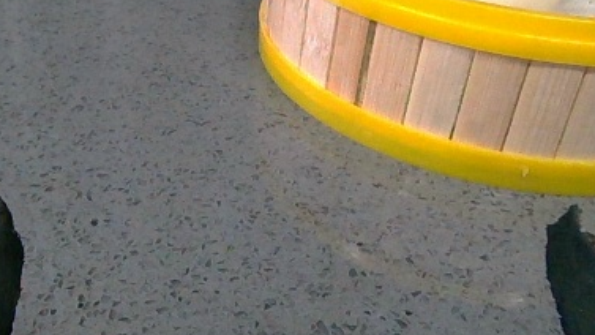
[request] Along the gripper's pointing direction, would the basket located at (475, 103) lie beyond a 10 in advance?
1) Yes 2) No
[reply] 2)
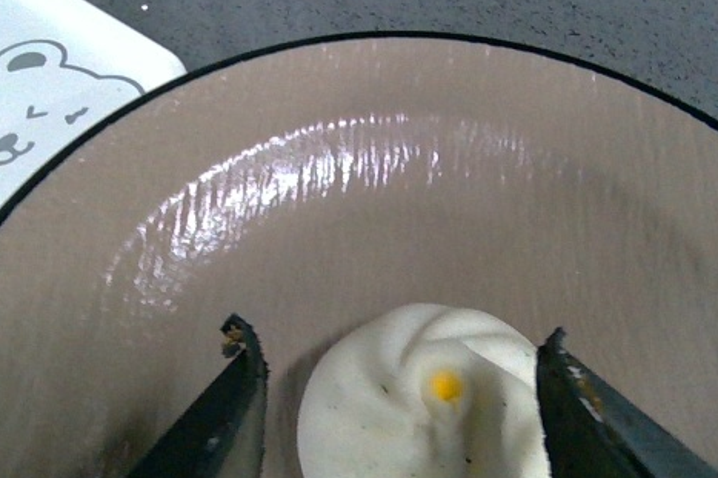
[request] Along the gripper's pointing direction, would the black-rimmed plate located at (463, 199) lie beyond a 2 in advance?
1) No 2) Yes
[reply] 2)
